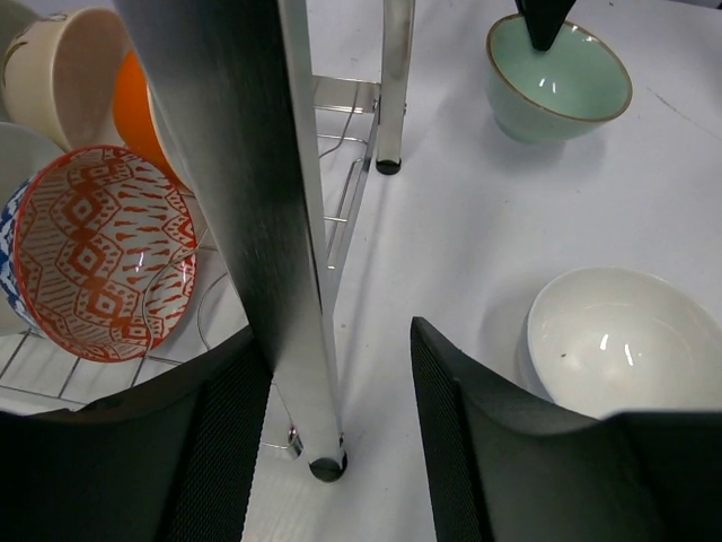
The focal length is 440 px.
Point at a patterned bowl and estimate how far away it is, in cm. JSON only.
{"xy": [104, 243], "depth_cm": 27.7}
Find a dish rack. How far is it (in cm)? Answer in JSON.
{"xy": [332, 121], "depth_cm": 44.2}
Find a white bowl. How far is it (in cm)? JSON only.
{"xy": [617, 341], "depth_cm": 30.0}
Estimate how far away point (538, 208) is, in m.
0.39
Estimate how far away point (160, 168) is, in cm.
27.9
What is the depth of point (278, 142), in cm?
6.0
